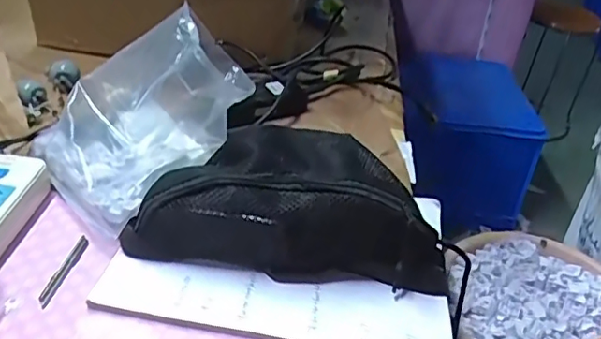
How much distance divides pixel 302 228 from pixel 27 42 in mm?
738

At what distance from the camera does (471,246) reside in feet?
3.495

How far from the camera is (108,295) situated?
481 millimetres

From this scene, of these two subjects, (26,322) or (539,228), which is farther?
(539,228)

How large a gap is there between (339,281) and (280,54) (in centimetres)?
55.8

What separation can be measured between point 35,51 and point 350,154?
70.3cm

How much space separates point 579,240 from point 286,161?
3.249 feet

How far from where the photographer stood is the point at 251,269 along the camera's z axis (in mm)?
512

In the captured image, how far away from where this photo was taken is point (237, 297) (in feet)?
1.593

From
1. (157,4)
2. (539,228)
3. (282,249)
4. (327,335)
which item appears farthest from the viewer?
(539,228)

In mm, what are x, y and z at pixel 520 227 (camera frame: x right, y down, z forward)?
(839, 219, 2170)

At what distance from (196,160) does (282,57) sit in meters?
0.406

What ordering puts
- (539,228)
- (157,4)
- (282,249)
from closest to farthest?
(282,249)
(157,4)
(539,228)

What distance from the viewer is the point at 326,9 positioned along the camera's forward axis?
138.9 cm

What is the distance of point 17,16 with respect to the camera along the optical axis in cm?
97.9

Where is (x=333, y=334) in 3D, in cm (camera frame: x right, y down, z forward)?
(2.7, 13.2, 45.6)

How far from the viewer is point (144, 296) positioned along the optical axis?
0.483 metres

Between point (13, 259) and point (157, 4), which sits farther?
point (157, 4)

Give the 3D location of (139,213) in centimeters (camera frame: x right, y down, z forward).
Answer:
(-14.7, 4.0, 52.2)

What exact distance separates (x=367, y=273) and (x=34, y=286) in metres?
0.287

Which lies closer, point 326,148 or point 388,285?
point 388,285

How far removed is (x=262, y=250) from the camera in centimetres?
50.3

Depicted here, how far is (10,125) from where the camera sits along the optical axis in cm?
68.2
